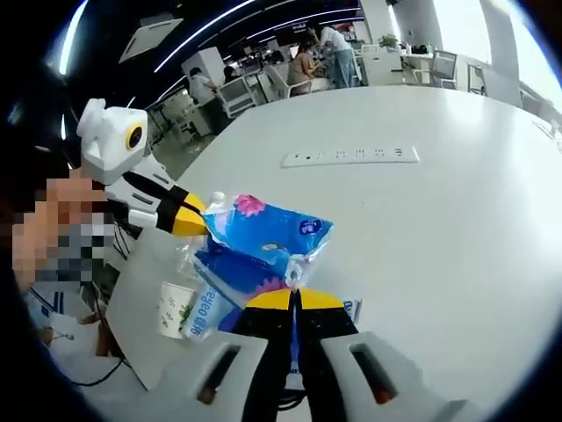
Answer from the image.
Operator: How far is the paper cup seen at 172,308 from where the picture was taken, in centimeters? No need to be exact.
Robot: 19 cm.
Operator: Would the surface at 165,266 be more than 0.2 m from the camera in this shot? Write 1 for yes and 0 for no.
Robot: 1
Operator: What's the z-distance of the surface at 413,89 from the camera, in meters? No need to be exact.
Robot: 0.54 m.
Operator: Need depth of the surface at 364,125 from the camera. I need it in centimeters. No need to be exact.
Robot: 43 cm.
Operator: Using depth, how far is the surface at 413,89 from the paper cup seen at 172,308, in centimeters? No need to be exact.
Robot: 101 cm.
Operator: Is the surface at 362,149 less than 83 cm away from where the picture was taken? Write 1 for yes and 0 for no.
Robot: 1
